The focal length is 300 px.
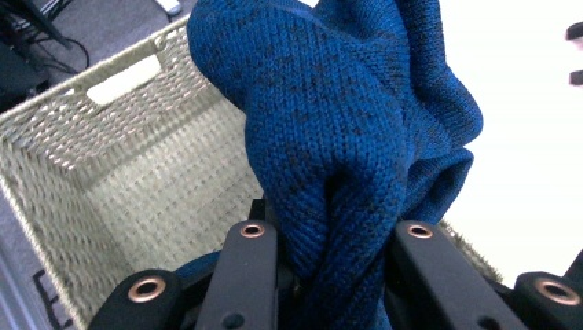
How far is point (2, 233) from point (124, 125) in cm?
90.4

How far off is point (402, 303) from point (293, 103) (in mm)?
54

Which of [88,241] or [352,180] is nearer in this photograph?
[352,180]

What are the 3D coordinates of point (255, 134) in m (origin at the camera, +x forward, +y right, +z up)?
(0.076, -0.009, 0.008)

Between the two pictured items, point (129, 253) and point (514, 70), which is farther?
point (514, 70)

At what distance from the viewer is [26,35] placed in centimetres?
120.6

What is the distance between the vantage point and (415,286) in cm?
6.1

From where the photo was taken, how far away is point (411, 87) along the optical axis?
9.7cm

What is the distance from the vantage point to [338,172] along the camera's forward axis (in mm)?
72

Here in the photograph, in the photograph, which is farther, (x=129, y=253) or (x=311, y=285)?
(x=129, y=253)

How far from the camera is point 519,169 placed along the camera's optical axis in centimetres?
38.2

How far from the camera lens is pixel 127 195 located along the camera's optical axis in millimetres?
360

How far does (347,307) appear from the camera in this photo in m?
0.078

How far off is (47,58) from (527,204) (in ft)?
5.479

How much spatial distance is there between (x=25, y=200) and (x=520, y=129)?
56.4 centimetres

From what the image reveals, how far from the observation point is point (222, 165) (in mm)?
375

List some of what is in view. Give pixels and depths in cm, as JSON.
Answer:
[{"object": "blue knitted garment", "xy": [344, 138], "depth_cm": 7.0}]

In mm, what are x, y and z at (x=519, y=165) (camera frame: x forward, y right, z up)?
(384, 295, -1)
